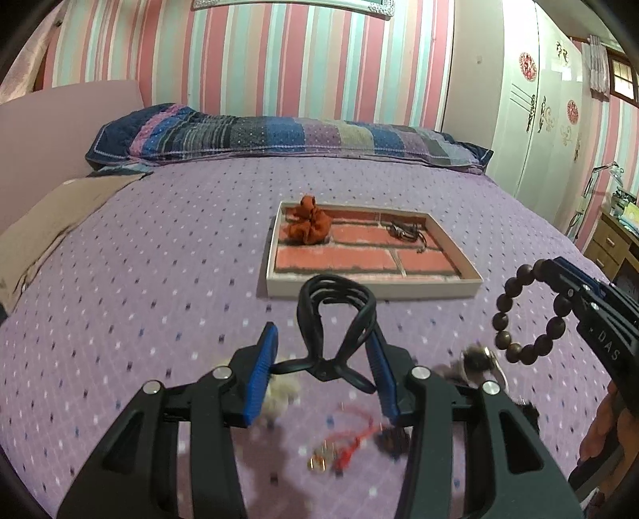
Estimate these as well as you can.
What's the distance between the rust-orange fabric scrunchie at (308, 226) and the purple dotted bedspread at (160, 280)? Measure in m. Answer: Close to 0.255 metres.
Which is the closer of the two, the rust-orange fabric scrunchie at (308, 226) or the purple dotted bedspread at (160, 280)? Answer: The purple dotted bedspread.
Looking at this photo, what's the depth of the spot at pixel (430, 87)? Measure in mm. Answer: About 1358 millimetres from the camera.
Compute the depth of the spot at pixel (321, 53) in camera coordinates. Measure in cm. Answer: It's about 117.2 centimetres away.
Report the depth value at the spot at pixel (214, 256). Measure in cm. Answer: It's about 37.3 centimetres away.
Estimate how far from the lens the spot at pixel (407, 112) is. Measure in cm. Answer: That's 148.2 centimetres.
